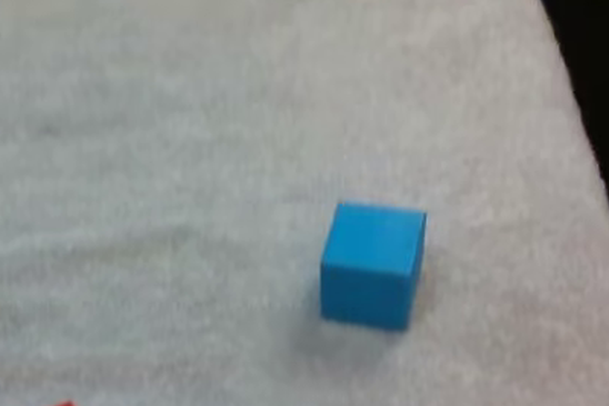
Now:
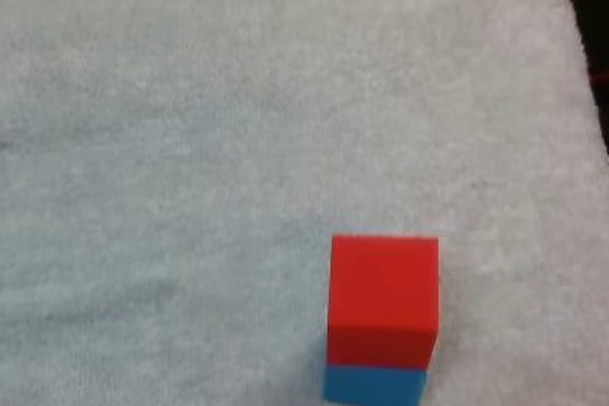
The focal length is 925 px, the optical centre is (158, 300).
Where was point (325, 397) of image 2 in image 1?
[322, 317]
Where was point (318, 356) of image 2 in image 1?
[318, 287]
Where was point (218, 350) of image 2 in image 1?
[226, 281]
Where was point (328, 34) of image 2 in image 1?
[339, 57]
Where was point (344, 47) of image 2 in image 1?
[353, 67]
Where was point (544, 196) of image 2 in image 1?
[530, 171]
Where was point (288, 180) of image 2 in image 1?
[298, 158]
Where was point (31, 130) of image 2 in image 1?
[73, 121]
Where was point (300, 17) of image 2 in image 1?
[316, 46]
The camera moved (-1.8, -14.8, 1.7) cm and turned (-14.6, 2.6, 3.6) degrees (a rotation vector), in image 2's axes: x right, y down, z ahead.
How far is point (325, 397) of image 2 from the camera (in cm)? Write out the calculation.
Same point in image 1: (322, 317)
Lens distortion: small
With the camera's turn undone = (322, 317) rotated by (14.6, -2.6, -3.6) degrees = (276, 69)
Disparity in y = 69 − 397 = -328 px
Pixels from centre = 69 − 300 = -231 px
Depth = (focal length × move down − pixels from centre × move ahead) ÷ disparity = (925 × (-14.8) − (-231) × 1.7) ÷ (-328) = (-13690 − (-392.7)) ÷ (-328) = -13297.3 ÷ (-328) = 40.5 cm
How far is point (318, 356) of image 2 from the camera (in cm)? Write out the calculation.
Same point in image 1: (318, 287)
Lens distortion: small
With the camera's turn undone = (318, 287) rotated by (14.6, -2.6, -3.6) degrees = (271, 37)
Disparity in y = 37 − 356 = -319 px
Pixels from centre = 37 − 300 = -263 px
Depth = (focal length × move down − pixels from centre × move ahead) ÷ disparity = (925 × (-14.8) − (-263) × 1.7) ÷ (-319) = (-13690 − (-447.1)) ÷ (-319) = -13242.9 ÷ (-319) = 41.5 cm
